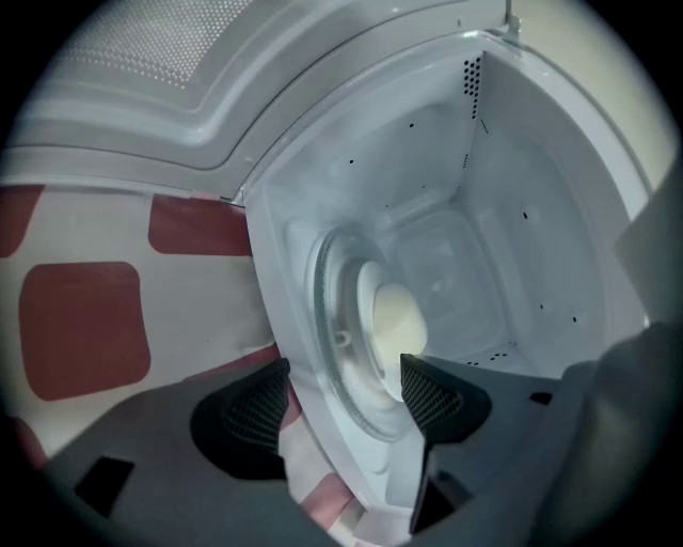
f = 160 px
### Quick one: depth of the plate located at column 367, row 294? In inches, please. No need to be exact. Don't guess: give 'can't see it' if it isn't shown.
6 inches

